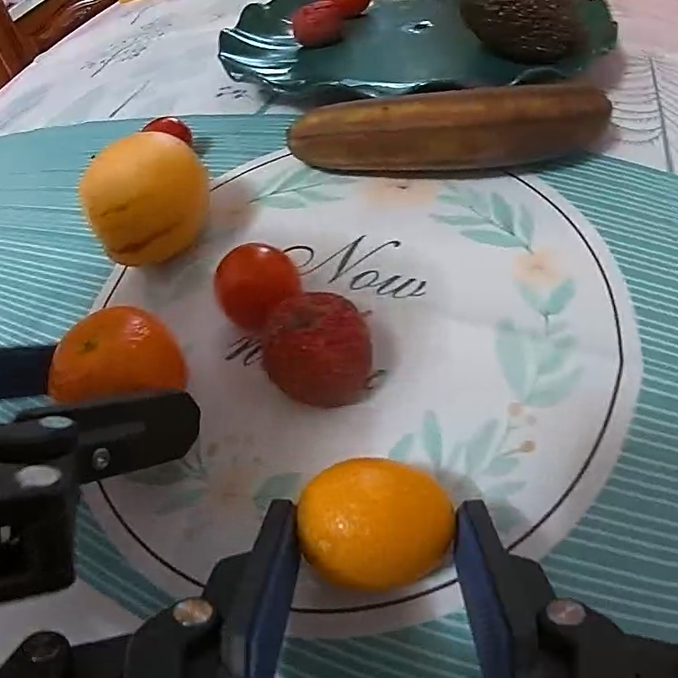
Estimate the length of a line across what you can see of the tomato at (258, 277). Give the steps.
Real size ≈ 2.7 cm
Edges: (222, 310), (286, 253)
Apparent size = √((286 - 222)² + (310 - 253)²) = 86 px
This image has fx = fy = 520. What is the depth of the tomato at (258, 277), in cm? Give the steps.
Distance = focal length · real size / apparent size = 520 · 2.7 / 86 = 16.3 cm
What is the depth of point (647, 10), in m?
0.292
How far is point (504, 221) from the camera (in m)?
0.182
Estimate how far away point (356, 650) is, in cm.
11.8
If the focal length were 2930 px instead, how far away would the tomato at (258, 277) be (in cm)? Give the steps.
Distance = focal length · real size / apparent size = 2930 · 2.7 / 86 = 92.0 cm
